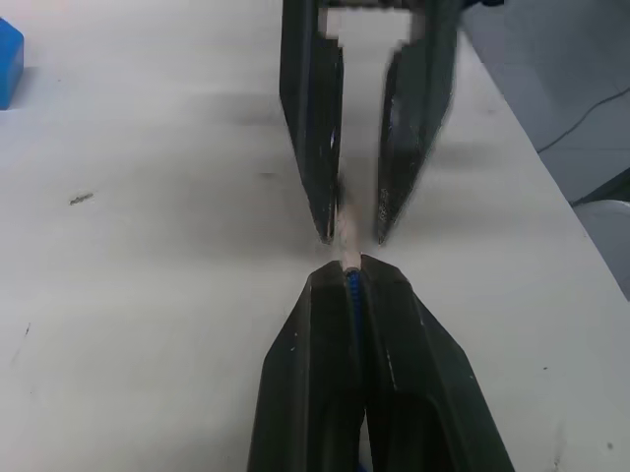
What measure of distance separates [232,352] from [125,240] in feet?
0.168

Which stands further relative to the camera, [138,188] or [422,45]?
[138,188]

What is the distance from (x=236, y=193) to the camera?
0.128 m

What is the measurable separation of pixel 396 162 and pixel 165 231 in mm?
73

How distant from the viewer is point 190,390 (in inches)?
3.72

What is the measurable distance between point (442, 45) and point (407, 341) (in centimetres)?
7.2

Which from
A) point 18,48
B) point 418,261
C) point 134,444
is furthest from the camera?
point 18,48

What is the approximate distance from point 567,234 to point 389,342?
96mm

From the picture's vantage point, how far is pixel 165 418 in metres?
0.091

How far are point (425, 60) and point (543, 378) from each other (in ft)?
0.280

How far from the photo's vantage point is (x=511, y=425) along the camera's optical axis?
3.62 inches

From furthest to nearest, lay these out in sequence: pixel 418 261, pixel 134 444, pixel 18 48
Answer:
pixel 18 48 > pixel 418 261 > pixel 134 444

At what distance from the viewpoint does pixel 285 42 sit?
3.77 inches

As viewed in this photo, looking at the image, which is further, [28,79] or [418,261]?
[28,79]

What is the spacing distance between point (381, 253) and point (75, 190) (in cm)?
10.6

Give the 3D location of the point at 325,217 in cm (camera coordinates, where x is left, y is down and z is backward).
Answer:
(-0.3, -0.4, -10.2)

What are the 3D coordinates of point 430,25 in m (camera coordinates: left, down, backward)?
(-0.028, -0.051, -0.094)

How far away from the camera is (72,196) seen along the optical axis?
0.430ft

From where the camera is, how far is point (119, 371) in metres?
0.097

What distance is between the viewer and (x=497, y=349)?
0.102 m

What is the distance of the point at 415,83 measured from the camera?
0.092m

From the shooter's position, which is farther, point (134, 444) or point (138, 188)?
point (138, 188)

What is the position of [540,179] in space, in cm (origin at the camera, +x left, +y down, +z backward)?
(-8.2, -2.0, -14.0)
